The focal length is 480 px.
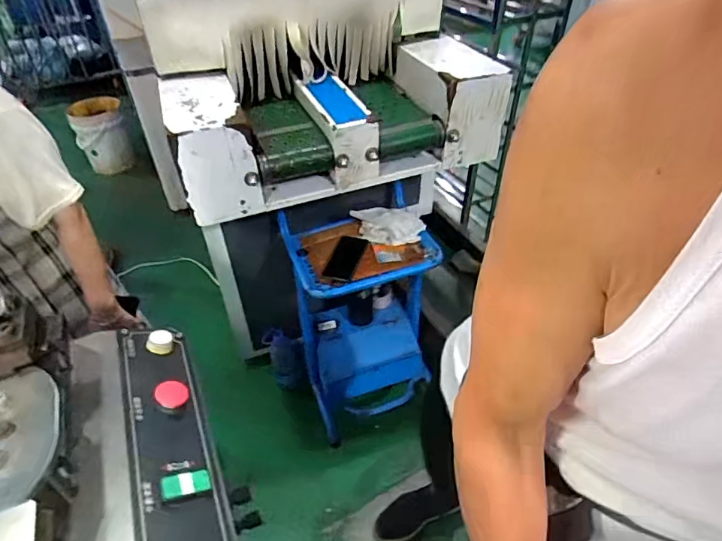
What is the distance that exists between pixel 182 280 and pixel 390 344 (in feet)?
3.639

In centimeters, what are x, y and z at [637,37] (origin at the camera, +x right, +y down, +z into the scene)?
(10.1, -8.5, 17.6)

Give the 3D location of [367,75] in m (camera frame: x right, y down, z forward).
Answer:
(0.016, -0.504, 1.221)

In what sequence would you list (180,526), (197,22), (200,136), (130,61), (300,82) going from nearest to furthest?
(180,526) → (200,136) → (197,22) → (300,82) → (130,61)

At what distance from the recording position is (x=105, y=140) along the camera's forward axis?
2.551 metres

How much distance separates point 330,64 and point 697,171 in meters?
1.139

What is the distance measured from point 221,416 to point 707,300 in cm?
148.9

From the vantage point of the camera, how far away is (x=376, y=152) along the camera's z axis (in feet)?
3.302

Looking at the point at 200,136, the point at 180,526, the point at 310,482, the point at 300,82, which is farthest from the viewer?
the point at 310,482

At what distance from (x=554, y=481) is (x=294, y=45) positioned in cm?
99.7

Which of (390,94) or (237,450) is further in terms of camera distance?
(237,450)

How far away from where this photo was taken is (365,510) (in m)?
1.313

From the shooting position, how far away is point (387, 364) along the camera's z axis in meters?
1.519

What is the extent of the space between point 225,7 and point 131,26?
1.411 m

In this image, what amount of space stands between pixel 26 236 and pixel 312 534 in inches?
39.93

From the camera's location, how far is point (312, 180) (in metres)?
1.022

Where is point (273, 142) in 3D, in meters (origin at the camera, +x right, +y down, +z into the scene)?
(-0.181, -0.266, 0.976)

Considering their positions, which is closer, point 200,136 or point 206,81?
point 200,136

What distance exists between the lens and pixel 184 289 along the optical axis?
214.8 cm

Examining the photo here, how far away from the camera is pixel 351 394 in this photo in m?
1.496

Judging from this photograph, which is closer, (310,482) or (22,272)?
(22,272)

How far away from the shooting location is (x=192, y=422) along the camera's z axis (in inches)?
23.70

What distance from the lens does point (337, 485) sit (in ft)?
4.685
